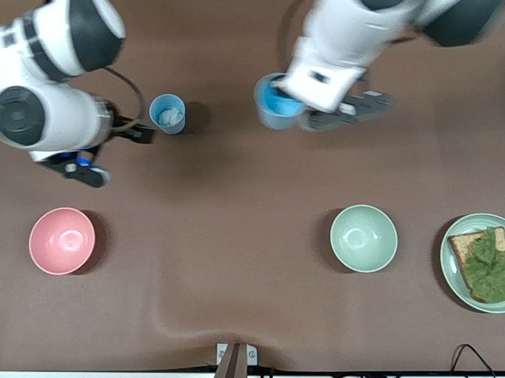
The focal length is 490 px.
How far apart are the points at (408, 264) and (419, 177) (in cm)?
18.9
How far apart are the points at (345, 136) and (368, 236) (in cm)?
22.7
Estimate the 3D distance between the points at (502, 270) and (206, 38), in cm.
81.6
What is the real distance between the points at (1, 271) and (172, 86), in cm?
54.1
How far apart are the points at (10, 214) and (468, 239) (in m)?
0.968
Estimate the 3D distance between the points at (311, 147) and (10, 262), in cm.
69.2
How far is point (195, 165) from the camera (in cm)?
109.2
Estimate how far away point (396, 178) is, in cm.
106.9
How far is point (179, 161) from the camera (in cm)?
109.7
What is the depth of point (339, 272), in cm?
100.3
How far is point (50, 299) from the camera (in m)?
1.003
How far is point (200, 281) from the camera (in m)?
1.009
